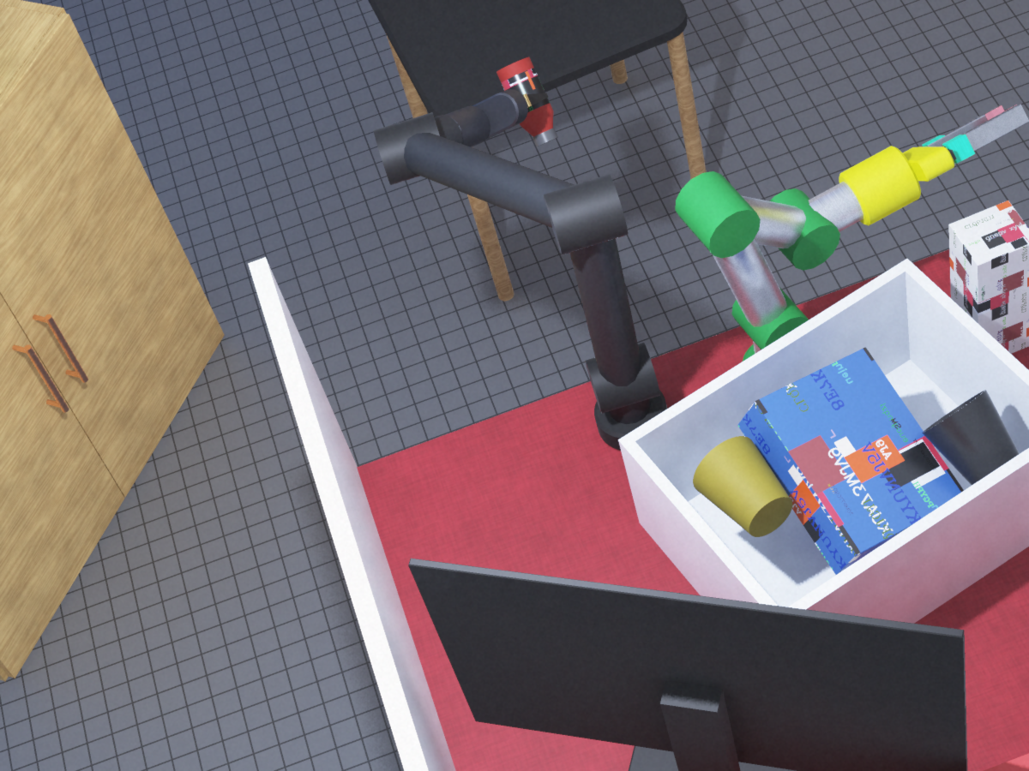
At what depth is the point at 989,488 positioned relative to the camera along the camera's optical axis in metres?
2.13

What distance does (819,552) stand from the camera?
2313 mm

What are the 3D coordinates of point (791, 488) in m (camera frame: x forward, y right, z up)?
(2.214, 0.301, -0.112)

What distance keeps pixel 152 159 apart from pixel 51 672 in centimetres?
111.5

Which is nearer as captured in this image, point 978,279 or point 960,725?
point 960,725

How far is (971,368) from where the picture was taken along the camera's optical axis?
230.2cm

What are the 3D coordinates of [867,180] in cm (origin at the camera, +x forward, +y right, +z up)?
(230.9, 40.0, 23.3)

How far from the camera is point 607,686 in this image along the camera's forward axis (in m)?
1.98

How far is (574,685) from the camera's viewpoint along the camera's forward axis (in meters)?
2.00

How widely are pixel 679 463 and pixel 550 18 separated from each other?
116.7cm

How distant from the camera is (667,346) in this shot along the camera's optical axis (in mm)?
3408

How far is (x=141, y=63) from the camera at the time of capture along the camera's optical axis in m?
4.08

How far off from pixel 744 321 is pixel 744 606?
64.5 cm

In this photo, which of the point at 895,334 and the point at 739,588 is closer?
the point at 739,588

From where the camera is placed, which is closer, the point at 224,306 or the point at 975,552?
the point at 975,552

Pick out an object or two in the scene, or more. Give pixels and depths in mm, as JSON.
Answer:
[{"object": "bottle", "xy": [530, 85], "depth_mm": 2569}]

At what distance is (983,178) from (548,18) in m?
0.82

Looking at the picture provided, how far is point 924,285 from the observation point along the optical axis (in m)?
2.30
